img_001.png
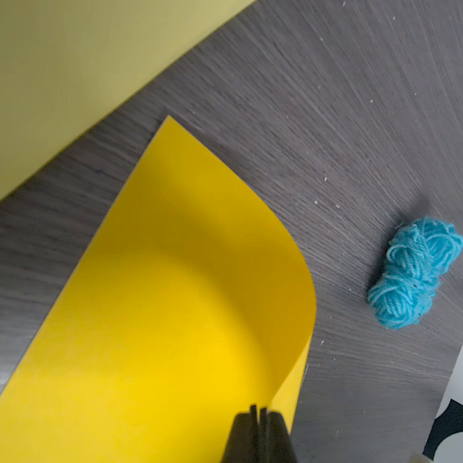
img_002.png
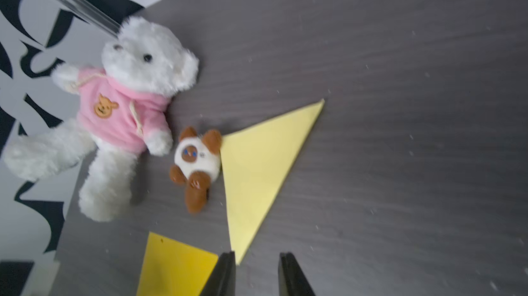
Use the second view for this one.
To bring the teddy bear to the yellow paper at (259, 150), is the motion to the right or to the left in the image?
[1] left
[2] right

2

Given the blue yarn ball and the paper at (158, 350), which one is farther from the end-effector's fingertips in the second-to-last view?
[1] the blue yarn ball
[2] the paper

1

